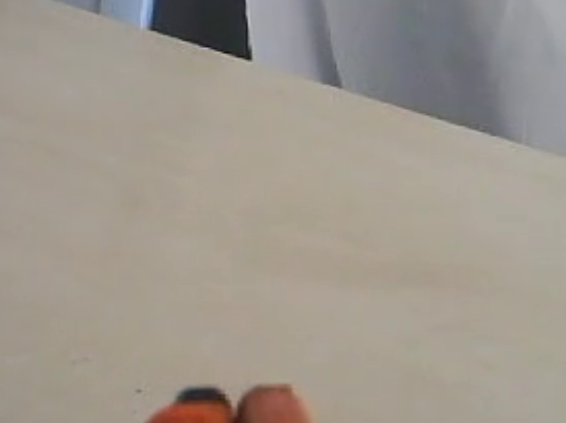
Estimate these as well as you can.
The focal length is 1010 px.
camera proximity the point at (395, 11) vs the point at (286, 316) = the point at (286, 316)
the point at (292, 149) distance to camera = 56.8 cm
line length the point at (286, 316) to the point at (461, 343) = 7.8 cm
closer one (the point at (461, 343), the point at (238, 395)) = the point at (238, 395)
